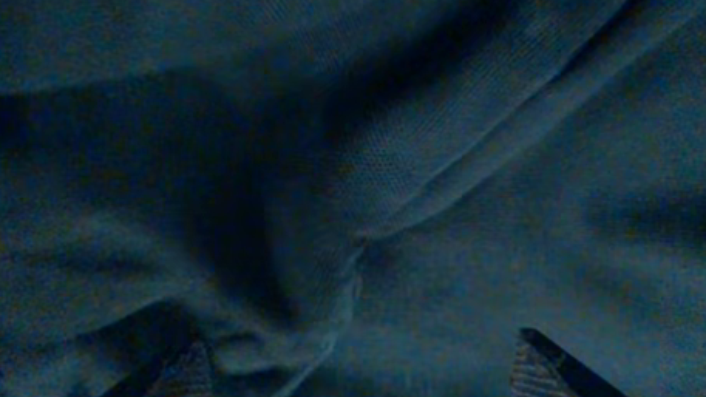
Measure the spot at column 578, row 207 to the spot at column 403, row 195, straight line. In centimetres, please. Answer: 4.0
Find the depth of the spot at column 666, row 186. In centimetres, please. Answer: 10.8
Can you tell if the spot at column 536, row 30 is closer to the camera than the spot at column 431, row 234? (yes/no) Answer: Yes.
